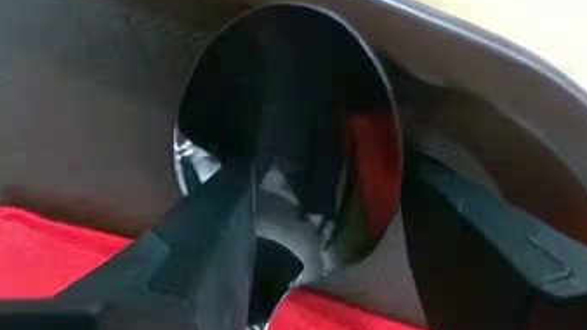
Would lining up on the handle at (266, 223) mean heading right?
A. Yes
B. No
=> B.
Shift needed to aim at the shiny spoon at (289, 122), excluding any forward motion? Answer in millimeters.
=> 8 millimetres to the left, then 15 millimetres up.
